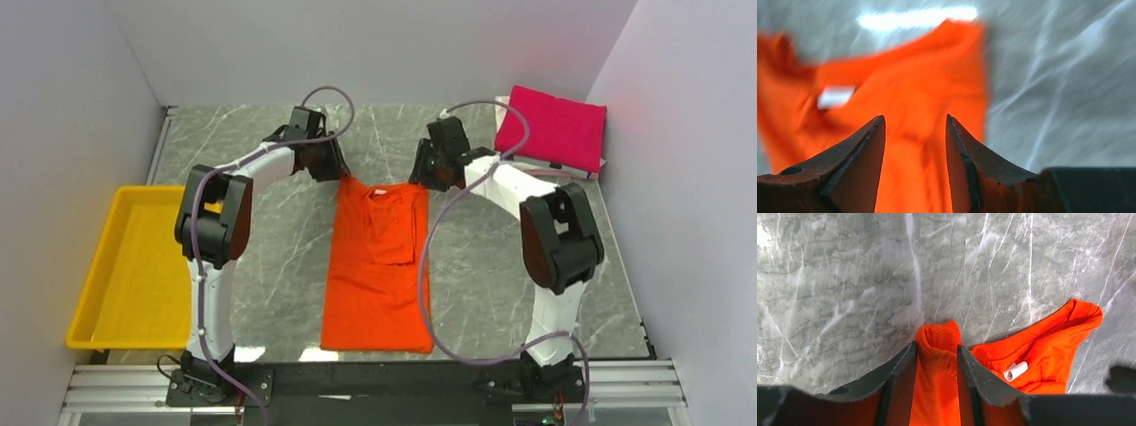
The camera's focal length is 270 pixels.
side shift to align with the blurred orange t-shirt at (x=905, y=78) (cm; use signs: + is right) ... -1
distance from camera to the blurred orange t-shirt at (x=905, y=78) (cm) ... 20
